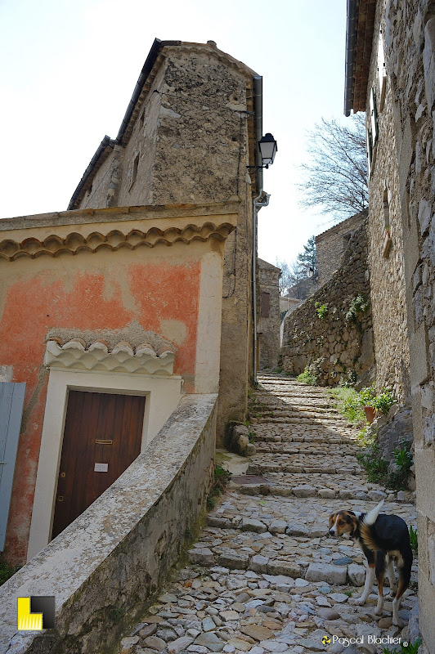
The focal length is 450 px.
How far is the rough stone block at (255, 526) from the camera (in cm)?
426.6
